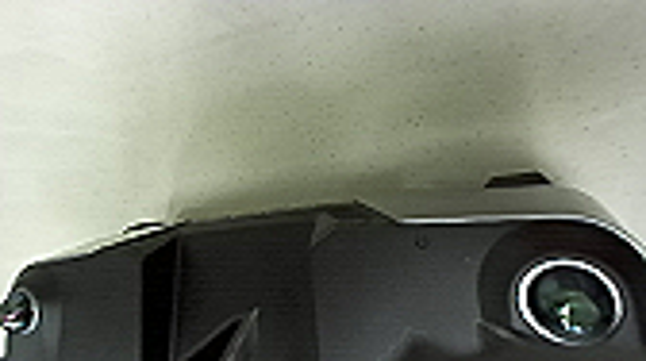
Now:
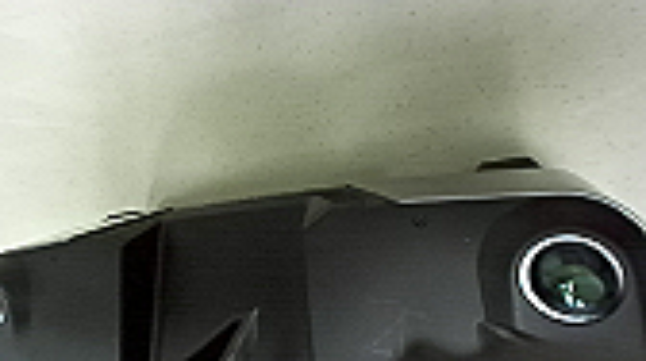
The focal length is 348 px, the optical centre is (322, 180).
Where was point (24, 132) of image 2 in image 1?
[55, 145]
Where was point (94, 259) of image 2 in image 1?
[116, 271]
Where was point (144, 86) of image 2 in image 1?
[164, 101]
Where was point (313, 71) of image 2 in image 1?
[325, 85]
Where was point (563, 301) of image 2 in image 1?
[559, 324]
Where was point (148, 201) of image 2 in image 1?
[167, 212]
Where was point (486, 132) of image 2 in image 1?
[497, 145]
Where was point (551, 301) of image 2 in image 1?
[549, 324]
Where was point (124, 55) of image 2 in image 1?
[146, 72]
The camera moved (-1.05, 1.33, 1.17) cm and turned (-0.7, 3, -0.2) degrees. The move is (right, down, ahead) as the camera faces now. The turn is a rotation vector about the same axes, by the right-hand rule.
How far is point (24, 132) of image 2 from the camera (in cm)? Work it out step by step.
Match in image 1: (55, 145)
Lens distortion: small
Corrected for the turn = (55, 145) rotated by (0.7, -3, 0.2) degrees = (25, 138)
Parallax in y = 138 - 132 = 6 px, too small to triangulate
Depth ~ 77.7 cm
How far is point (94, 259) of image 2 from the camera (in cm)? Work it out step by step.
Match in image 1: (116, 271)
Lens distortion: small
Corrected for the turn = (116, 271) rotated by (0.7, -3, 0.2) degrees = (91, 269)
Parallax in y = 269 - 259 = 10 px
Pixels from centre = 269 - 180 = 89 px
Depth = (focal length * move down - pixels from centre * move ahead) / parallax = (348 * 1.33 - 89 * 1.17) / 10 = (462.84 - 104.13) / 10 = 358.71 / 10 = 35.9 cm
